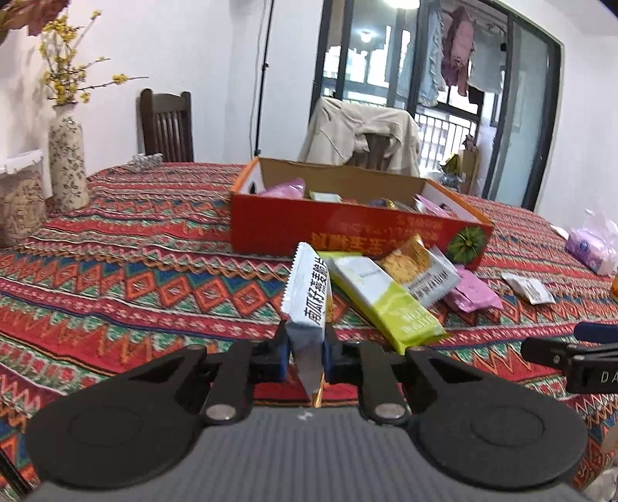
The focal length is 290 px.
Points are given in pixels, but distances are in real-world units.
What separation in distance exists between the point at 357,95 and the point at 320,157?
1101mm

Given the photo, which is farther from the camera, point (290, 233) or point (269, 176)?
point (269, 176)

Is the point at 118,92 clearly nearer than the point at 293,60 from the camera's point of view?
Yes

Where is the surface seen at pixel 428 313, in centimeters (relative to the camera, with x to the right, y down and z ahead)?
(9.9, 4.6, 21.9)

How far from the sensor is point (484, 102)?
120.22 inches

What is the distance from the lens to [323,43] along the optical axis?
1630 mm

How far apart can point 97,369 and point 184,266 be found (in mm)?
149

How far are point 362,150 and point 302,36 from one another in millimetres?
1091

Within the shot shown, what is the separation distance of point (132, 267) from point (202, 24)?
1388mm

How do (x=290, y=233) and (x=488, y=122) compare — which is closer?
(x=290, y=233)

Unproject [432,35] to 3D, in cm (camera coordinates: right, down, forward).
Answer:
(116.2, -204.4, 188.8)

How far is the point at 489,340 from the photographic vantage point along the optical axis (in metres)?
0.23

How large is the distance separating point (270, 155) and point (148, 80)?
114.2cm

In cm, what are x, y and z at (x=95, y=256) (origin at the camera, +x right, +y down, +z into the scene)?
(-24.5, -0.1, 27.1)

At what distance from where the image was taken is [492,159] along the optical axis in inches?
81.36

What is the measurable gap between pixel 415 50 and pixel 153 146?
1.98 metres

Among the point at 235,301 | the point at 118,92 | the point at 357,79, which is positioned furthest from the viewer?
the point at 357,79

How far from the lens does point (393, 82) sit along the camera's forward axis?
1828mm

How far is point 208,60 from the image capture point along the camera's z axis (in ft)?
3.99

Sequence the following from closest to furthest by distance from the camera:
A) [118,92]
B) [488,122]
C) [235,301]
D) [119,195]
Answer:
1. [235,301]
2. [119,195]
3. [118,92]
4. [488,122]

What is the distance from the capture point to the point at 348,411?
6.0 centimetres

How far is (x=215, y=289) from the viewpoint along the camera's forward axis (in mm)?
257

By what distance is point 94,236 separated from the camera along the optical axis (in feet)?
1.02
